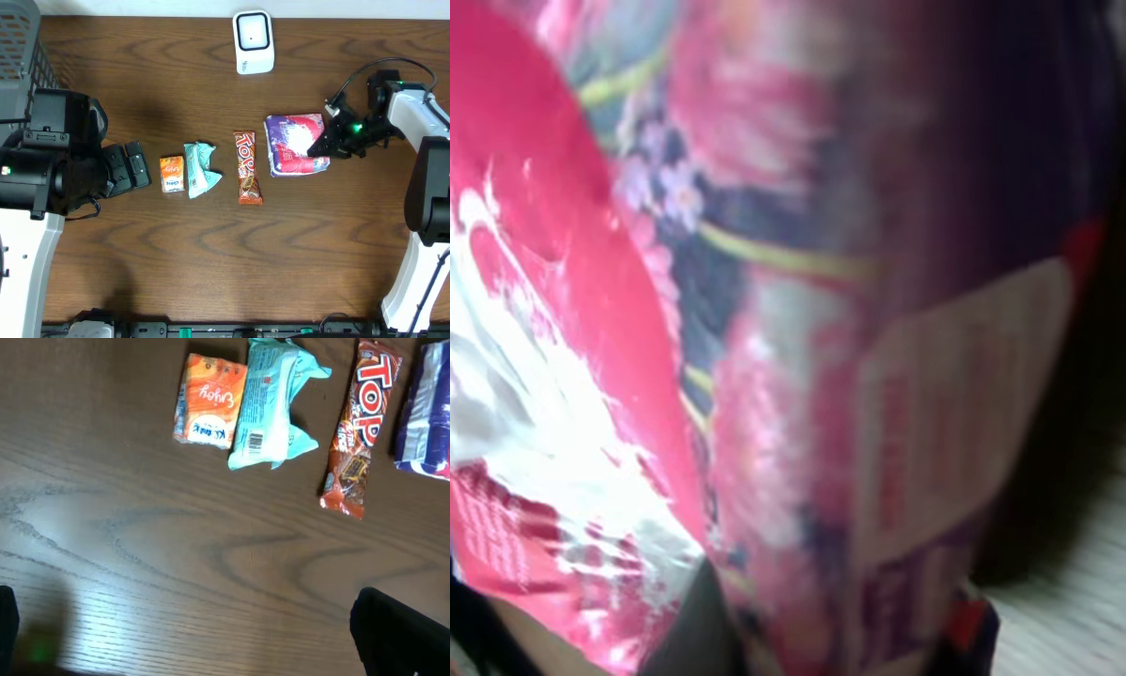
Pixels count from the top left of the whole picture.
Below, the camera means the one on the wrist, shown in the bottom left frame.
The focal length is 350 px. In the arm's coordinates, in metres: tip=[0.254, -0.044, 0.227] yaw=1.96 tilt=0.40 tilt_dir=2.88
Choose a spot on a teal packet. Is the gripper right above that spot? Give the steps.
Teal packet: at (269, 402)
Where the gripper would land: (118, 482)
Offset right in the picture ≈ 0.130 m
Offset up in the picture ≈ 0.075 m
Picture right, in the arm's axes = (cos(yaw), sin(yaw)) = (cos(1.96), sin(1.96)) = (-0.379, 0.925)
Picture up, in the arm's axes = (-sin(yaw), cos(yaw)) = (-0.925, -0.379)
Move = offset right · picture right + offset up · picture up = 0.130 · (-0.379, 0.925) + 0.075 · (-0.925, -0.379) = (-0.119, 0.092) m
Goal = tip + move = (0.254, -0.044) + (-0.119, 0.092) = (0.135, 0.048) m
Distance to move = √((-0.119)² + 0.092²) = 0.150 m
Lined up (within 0.02 m)? 0.150 ≥ 0.02, so no
